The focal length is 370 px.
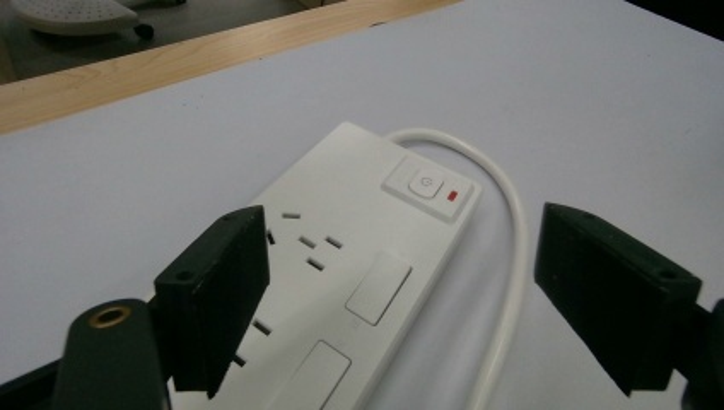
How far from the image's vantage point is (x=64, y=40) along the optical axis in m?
1.395

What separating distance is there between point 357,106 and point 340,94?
0.018 metres

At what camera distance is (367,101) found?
0.846 ft

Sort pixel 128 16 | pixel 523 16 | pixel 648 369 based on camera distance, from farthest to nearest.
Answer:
1. pixel 128 16
2. pixel 523 16
3. pixel 648 369

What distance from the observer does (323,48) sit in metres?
0.297

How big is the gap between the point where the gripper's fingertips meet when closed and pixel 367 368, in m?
0.050

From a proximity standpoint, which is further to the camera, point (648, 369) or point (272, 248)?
point (272, 248)

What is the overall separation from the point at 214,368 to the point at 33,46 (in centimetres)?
184.6

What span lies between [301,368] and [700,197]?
251 mm

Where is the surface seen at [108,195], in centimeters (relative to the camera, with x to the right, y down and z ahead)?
(-13.4, -0.5, 19.5)

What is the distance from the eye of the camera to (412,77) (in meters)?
0.281

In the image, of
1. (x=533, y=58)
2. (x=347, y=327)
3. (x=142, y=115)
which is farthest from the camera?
(x=533, y=58)

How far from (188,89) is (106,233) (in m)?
0.119

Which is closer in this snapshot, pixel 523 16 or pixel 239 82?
pixel 239 82

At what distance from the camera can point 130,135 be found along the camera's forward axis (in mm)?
223

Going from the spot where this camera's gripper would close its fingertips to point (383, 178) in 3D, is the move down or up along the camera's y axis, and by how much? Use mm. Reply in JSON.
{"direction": "up", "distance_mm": 20}

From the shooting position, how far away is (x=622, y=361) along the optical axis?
7.2cm

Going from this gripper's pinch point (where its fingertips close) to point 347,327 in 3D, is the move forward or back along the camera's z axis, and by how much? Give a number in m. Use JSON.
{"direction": "forward", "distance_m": 0.020}

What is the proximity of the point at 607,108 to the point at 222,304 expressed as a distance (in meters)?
0.302

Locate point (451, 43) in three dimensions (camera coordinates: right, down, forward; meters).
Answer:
(0.076, -0.139, 0.316)

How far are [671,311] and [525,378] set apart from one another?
0.334ft

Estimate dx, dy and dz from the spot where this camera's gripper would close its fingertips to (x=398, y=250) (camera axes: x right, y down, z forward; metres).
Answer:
(0.006, 0.011, 0.041)

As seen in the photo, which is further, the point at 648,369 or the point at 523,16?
the point at 523,16

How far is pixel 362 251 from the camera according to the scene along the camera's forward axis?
0.153 metres

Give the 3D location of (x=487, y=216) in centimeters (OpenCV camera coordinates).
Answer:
(6.8, 0.6, 20.1)

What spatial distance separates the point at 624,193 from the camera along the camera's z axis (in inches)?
8.59

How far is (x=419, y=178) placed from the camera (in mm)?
178
